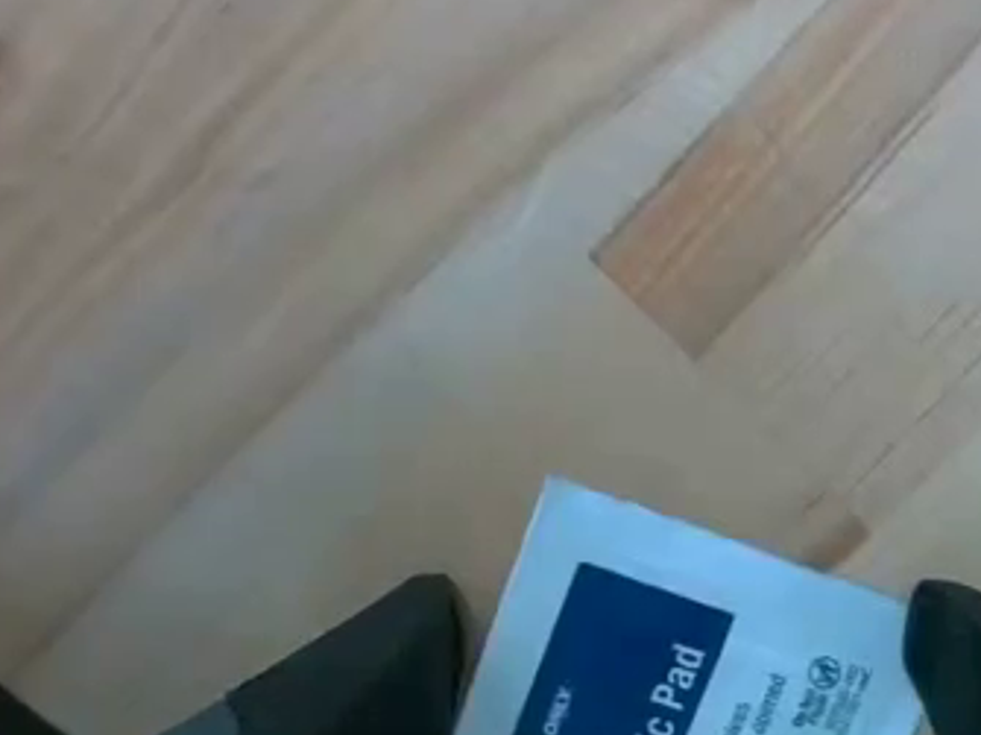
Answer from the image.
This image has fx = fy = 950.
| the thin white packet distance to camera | 11.1 cm. |
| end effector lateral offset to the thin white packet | Left: 0.2 cm. |
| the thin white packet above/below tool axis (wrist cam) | Down: 1.0 cm. |
